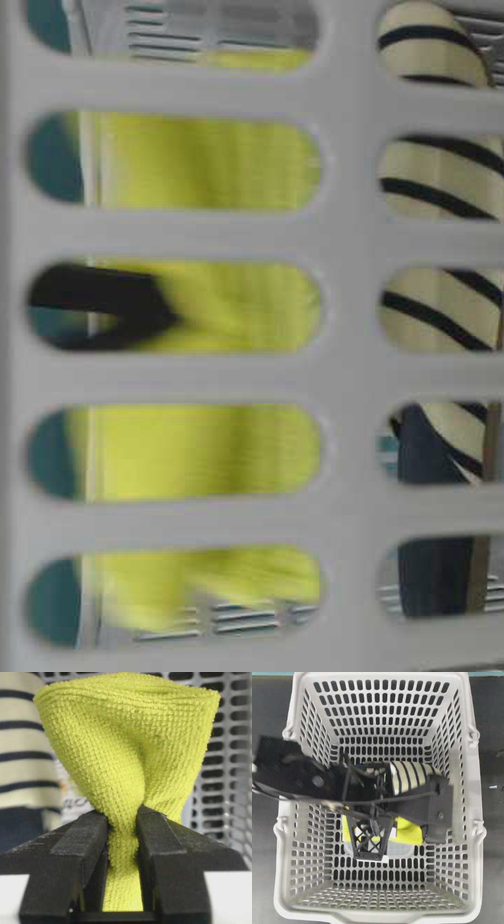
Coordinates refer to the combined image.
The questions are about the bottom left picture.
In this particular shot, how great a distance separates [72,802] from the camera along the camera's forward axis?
0.888 ft

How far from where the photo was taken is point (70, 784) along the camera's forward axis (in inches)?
10.55

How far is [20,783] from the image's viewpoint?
23.1 centimetres

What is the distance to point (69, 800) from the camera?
0.27 m

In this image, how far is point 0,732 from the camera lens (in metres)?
0.22
